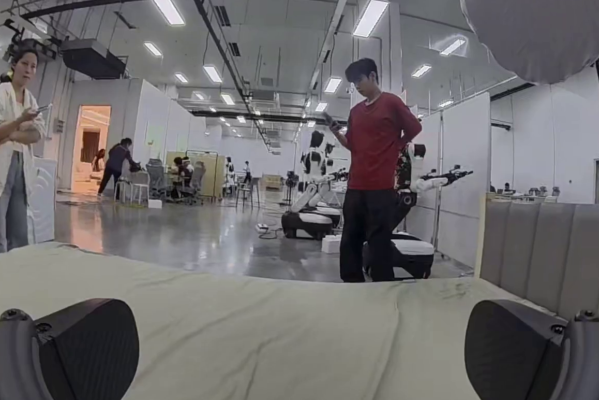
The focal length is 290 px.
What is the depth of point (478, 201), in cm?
254.9
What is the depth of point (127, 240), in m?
3.084
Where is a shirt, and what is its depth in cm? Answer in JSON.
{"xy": [385, 125], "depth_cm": 198.1}
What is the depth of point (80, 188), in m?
6.327
